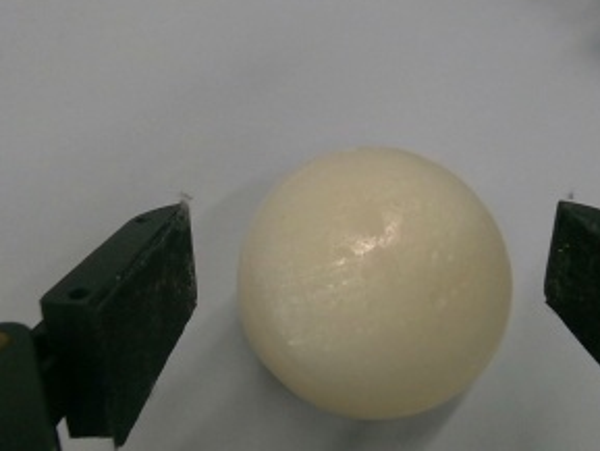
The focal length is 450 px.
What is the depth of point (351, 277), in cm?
10.0
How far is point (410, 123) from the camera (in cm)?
16.5
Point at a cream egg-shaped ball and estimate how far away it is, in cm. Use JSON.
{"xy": [374, 269], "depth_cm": 10.1}
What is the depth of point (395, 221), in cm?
10.6
